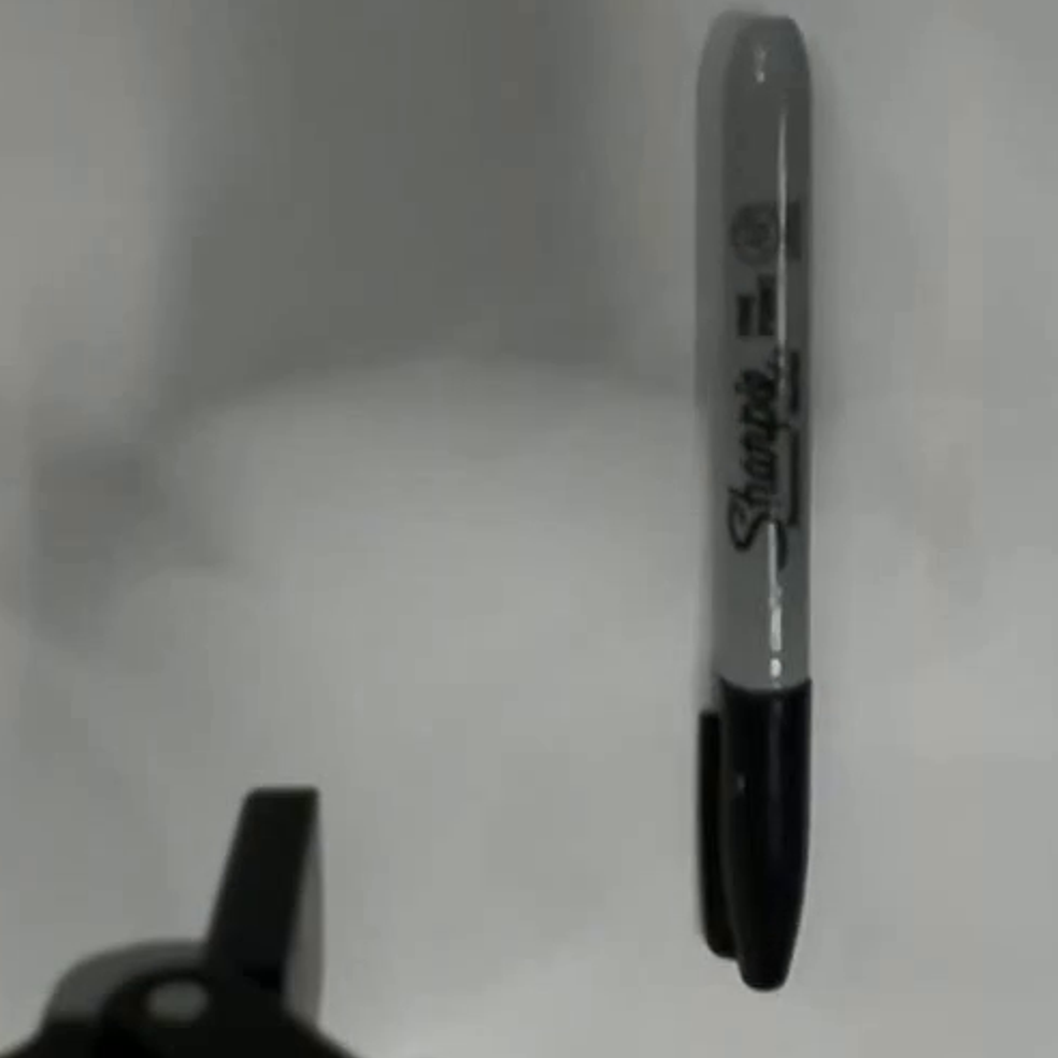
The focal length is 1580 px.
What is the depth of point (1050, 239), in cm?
21.0
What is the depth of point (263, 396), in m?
0.204
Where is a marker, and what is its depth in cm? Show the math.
Location: (764, 429)
Edge pixels: (751, 985), (755, 16)
Size in pixels = √((755 − 751)² + (985 − 16)²) = 969 px
Actual size ≈ 13.4 cm
Distance = focal length × actual size ÷ size in pixels = 1580 × 13.4 ÷ 969 = 21.8 cm
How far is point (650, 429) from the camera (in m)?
0.213
